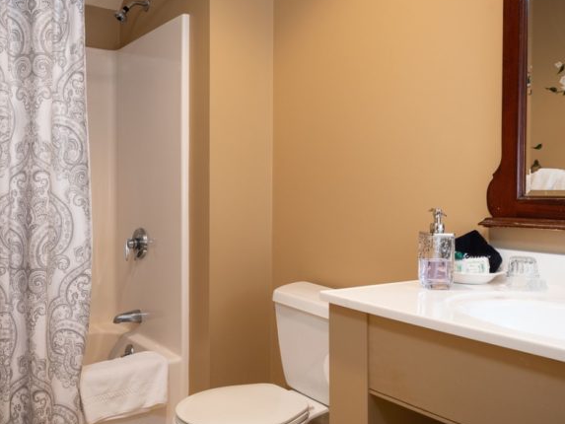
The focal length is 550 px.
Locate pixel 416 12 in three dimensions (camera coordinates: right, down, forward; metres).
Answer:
(0.42, -0.63, 1.78)

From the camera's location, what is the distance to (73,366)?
76.6 inches

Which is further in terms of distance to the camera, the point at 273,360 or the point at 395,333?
the point at 273,360

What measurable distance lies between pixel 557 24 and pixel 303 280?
1.27m

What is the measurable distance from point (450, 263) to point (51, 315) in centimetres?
135

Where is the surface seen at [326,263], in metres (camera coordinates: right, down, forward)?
(0.17, 0.20, 2.15)

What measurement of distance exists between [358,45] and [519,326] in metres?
1.14

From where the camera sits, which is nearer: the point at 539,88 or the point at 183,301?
the point at 539,88

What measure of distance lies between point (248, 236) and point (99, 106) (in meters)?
1.25

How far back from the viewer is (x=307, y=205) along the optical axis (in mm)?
2243

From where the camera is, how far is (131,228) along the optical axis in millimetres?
2822

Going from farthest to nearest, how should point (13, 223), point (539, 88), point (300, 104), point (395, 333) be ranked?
point (300, 104) → point (13, 223) → point (539, 88) → point (395, 333)

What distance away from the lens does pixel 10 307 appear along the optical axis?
184 cm

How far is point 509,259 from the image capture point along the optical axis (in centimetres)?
152

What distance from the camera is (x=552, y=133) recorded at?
145cm

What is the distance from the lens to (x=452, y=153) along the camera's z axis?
170 centimetres

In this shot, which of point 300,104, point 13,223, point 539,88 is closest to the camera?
point 539,88

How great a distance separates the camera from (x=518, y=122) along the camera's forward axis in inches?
59.1

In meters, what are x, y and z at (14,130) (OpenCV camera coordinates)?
(-0.92, -0.28, 1.85)

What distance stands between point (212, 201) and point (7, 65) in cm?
88

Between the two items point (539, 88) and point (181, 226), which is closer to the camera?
point (539, 88)

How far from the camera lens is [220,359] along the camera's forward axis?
225 centimetres

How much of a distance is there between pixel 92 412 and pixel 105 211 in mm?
1273
